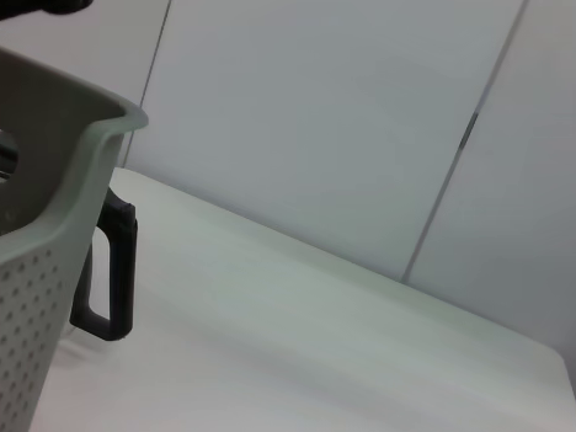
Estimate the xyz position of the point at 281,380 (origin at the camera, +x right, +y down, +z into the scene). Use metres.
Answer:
(-0.005, 0.125, 0.561)

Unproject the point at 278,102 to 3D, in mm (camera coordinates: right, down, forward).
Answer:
(-11, -135, 901)

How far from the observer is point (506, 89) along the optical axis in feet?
2.733

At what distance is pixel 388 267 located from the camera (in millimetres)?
904

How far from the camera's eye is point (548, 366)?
800mm

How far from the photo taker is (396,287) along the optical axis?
0.873 metres

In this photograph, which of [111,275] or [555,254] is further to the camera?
[555,254]

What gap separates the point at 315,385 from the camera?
1.883 ft

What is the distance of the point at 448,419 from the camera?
1.966ft

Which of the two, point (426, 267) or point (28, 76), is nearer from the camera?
point (28, 76)

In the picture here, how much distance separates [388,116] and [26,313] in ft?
2.088

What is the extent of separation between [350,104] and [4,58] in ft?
1.832

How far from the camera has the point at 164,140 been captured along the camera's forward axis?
947 mm

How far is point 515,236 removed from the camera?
0.860m

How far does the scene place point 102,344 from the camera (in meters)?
0.523

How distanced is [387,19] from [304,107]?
0.445 feet

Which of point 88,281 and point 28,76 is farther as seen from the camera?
point 88,281

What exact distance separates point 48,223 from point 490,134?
662mm

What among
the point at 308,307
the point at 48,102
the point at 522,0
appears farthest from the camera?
the point at 522,0

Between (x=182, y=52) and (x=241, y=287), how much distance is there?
13.73 inches

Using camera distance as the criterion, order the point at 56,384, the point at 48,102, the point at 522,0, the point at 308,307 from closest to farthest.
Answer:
the point at 48,102, the point at 56,384, the point at 308,307, the point at 522,0

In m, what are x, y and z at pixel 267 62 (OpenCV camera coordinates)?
(-0.024, -0.181, 0.895)

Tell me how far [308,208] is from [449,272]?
18.6cm
